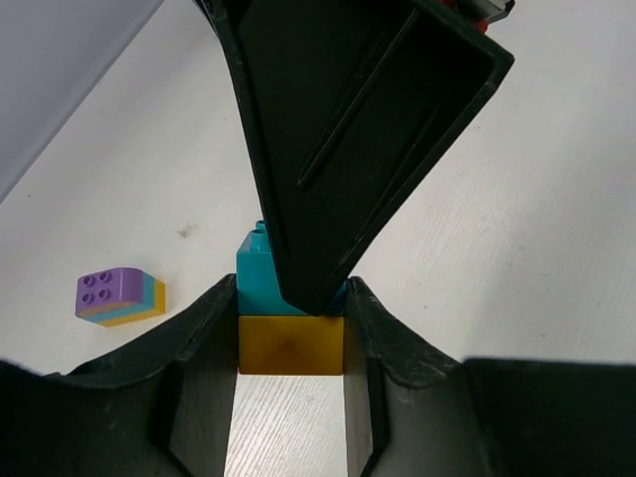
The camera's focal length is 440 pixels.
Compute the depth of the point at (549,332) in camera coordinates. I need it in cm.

About 33.7 cm.

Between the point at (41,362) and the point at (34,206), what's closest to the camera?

Looks like the point at (41,362).

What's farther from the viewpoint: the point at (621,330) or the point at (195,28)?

The point at (195,28) is the farther one.

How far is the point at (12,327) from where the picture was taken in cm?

Maybe 44.7 cm.

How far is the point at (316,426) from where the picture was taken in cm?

About 34.6 cm.

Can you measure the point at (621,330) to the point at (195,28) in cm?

Roughly 57.1 cm.

